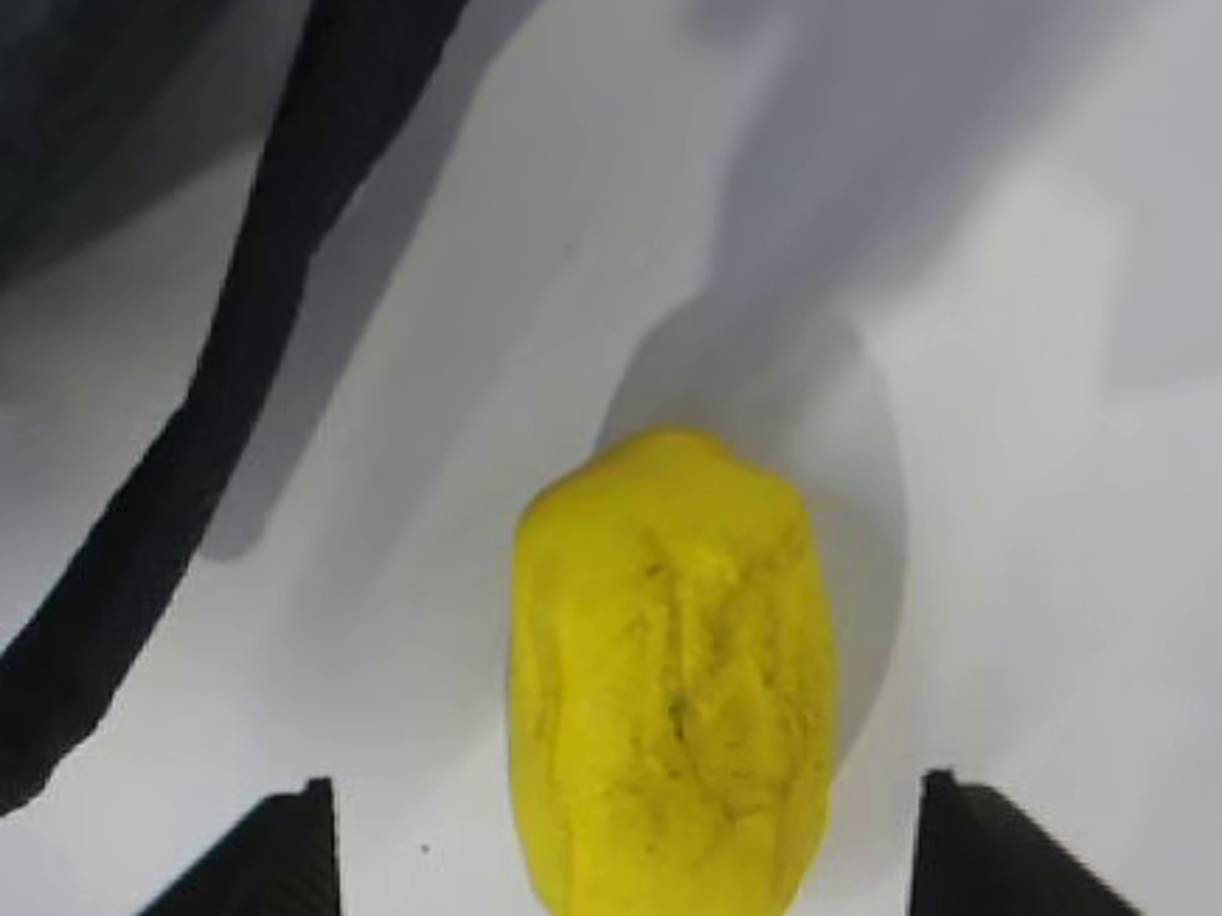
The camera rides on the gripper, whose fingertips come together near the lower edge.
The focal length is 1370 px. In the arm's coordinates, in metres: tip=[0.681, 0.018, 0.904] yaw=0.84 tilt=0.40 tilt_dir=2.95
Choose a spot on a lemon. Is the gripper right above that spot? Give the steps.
Lemon: pixel (672, 703)
Going straight down, the gripper lands at: (693, 766)
Gap right in the image ≈ -0.002 m
Gap up in the image ≈ 0.007 m
Image right, in the arm's axes = (cos(yaw), sin(yaw)) = (cos(0.84), sin(0.84)) = (0.667, 0.745)
Image up, in the arm's axes = (-sin(yaw), cos(yaw)) = (-0.745, 0.667)
Move = gap right × image right + gap up × image up = -0.002 × (0.667, 0.745) + 0.007 × (-0.745, 0.667) = (-0.007, 0.003) m
New position = tip + move = (0.681, 0.018) + (-0.007, 0.003) = (0.674, 0.021) m
Distance to move = √((-0.007)² + 0.003²) = 0.008 m
Lined up (within 0.02 m)? 0.008 < 0.02, so yes
